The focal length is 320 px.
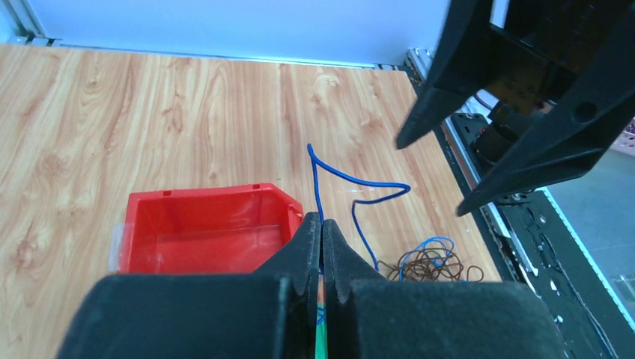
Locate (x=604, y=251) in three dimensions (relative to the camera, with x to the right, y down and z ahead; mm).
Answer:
(428, 105, 485)

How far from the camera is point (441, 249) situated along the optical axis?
0.43 m

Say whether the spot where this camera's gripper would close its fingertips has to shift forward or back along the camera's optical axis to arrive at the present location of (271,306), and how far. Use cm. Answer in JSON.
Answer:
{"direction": "back", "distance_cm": 11.5}

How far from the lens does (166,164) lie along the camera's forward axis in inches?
16.97

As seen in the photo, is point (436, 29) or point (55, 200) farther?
point (436, 29)

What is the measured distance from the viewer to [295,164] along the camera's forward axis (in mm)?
473

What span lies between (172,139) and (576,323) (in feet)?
1.94

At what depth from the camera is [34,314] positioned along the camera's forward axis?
0.31 metres

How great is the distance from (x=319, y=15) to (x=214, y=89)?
0.27 meters

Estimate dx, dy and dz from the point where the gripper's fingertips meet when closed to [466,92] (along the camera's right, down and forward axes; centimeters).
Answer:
(9.8, -8.0, 6.9)

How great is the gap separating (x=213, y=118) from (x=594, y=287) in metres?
0.60

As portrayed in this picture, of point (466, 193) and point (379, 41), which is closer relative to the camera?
point (466, 193)

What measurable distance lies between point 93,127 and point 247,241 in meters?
0.28

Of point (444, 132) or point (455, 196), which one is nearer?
point (455, 196)

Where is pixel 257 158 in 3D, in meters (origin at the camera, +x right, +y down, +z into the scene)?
(-0.095, -0.036, 0.467)

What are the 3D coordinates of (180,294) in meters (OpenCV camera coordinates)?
(-0.015, 0.012, 0.033)

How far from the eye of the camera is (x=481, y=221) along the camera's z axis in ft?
1.58

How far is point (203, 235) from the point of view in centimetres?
38.2

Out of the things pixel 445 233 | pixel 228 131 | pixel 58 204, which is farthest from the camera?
pixel 228 131

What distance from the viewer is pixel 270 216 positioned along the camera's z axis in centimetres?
38.8

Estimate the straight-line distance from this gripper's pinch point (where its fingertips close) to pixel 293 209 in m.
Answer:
0.23

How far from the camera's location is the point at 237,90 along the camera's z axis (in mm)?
541

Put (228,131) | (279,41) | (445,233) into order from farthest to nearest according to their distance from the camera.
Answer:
(279,41) → (228,131) → (445,233)

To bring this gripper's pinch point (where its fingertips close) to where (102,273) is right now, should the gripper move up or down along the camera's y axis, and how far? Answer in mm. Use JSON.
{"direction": "down", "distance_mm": 77}

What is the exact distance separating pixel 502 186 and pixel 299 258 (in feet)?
0.46

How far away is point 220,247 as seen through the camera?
378 mm
